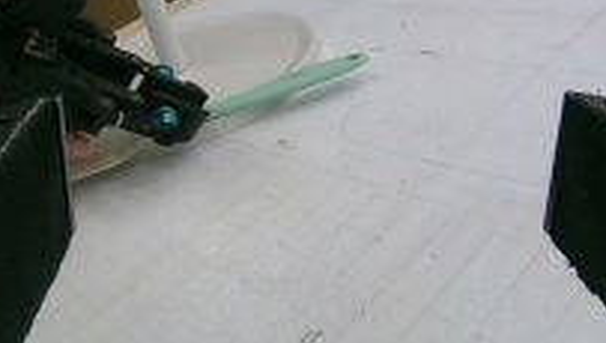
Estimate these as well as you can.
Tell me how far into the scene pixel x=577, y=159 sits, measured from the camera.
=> Around 10.0cm.
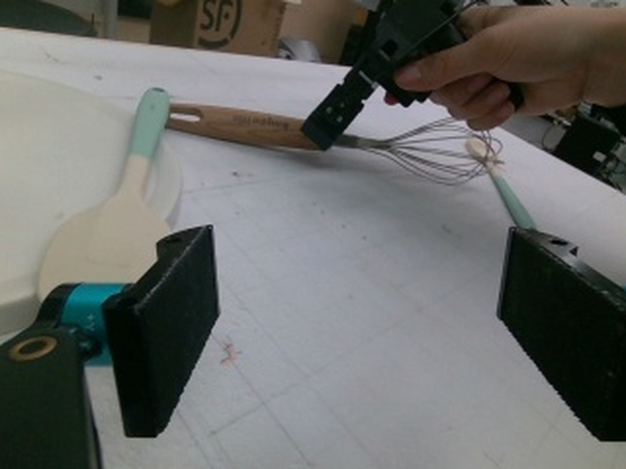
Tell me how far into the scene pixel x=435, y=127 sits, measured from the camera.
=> Around 49.8cm.
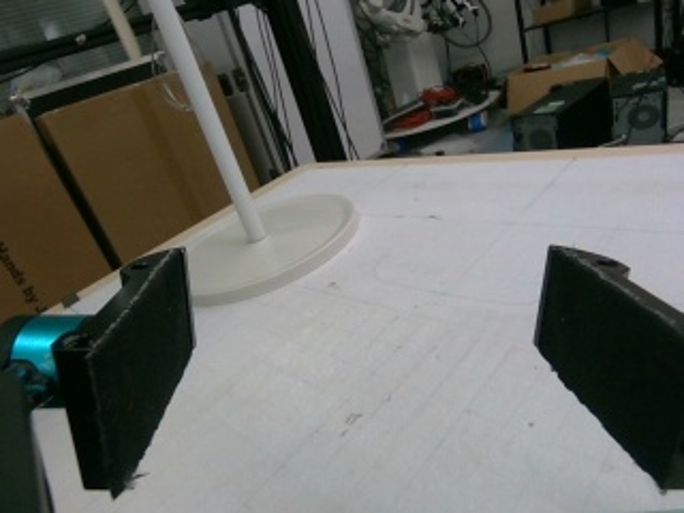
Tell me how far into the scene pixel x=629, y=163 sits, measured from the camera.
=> Around 39.2cm.
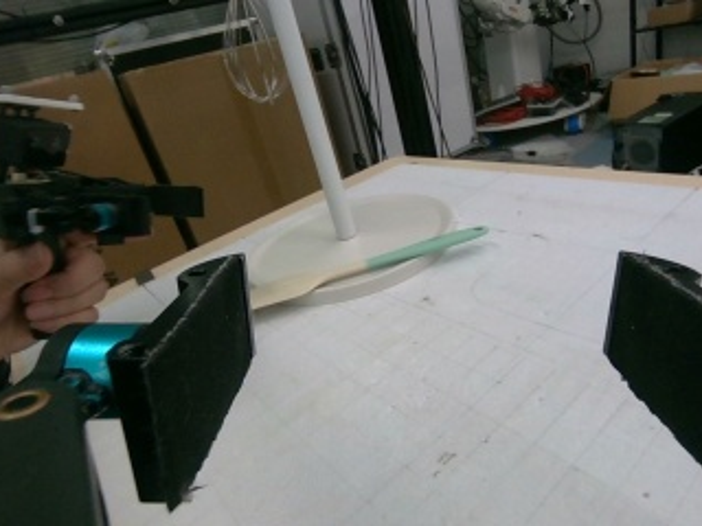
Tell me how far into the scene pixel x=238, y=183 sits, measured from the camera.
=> Around 204.5cm.
